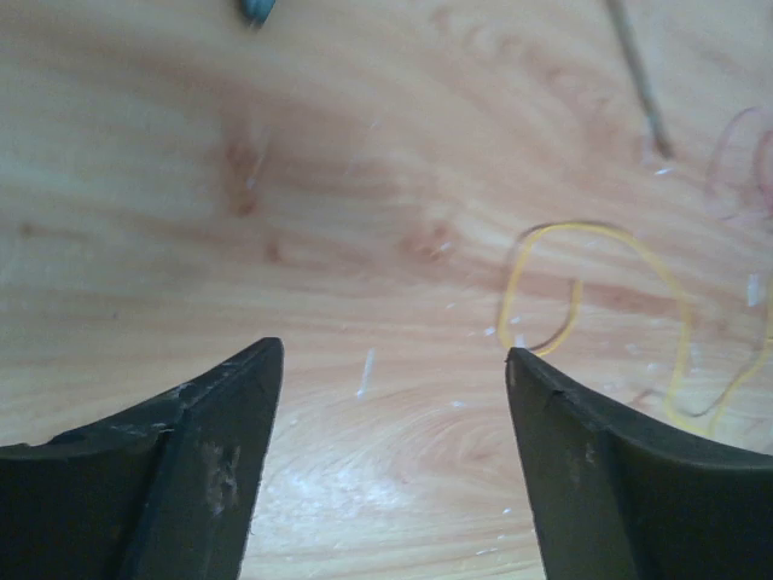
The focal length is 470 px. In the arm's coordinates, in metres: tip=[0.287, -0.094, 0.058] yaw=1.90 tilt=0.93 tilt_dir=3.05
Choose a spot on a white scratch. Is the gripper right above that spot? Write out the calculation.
White scratch: at (371, 351)
Spot straight below the gripper: (331, 331)
Error right in the image: about 0.019 m
Error up in the image: about -0.010 m
Image right, in the arm's axes = (cos(yaw), sin(yaw)) = (cos(1.90), sin(1.90)) = (-0.323, 0.946)
Image up, in the arm's axes = (-sin(yaw), cos(yaw)) = (-0.946, -0.323)
Move = error right * image right + error up * image up = 0.019 * (-0.323, 0.946) + (-0.010) * (-0.946, -0.323) = (0.003, 0.021) m
Target = tip + move = (0.287, -0.094) + (0.003, 0.021) = (0.290, -0.073) m
Length of the move = sqrt(0.003^2 + 0.021^2) = 0.021 m
Lined up (within 0.02 m)? 0.021 >= 0.02, so no
